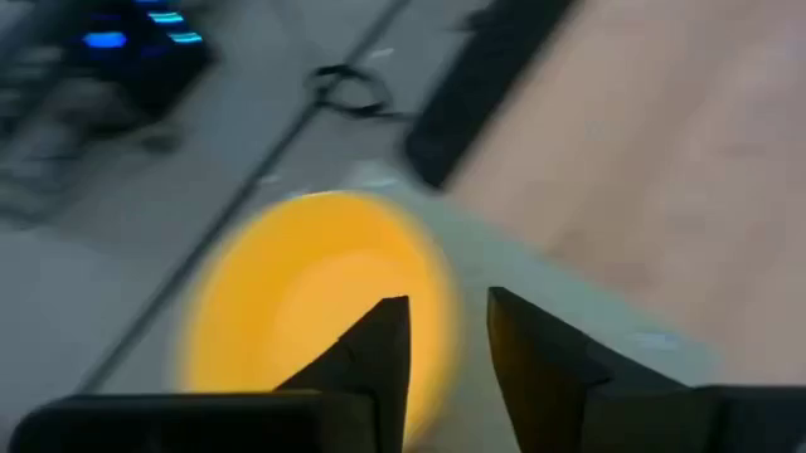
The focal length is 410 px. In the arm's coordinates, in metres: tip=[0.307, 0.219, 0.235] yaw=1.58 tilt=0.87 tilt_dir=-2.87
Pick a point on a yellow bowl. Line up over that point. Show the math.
Yellow bowl: pixel (334, 252)
Going straight down, the gripper lands at: (510, 392)
Error right in the picture ≈ -0.069 m
Error up in the picture ≈ 0.052 m
Picture right, in the arm's axes = (cos(yaw), sin(yaw)) = (cos(1.58), sin(1.58)) = (-0.009, 1.000)
Picture up, in the arm's axes = (-sin(yaw), cos(yaw)) = (-1.000, -0.009)
Move = error right * picture right + error up * picture up = -0.069 * (-0.009, 1.000) + 0.052 * (-1.000, -0.009) = (-0.051, -0.069) m
Target = tip + move = (0.307, 0.219) + (-0.051, -0.069) = (0.256, 0.150) m
Length of the move = sqrt((-0.051)^2 + (-0.069)^2) = 0.086 m
Lined up before moving (within 0.02 m)? 0.086 >= 0.02, so no
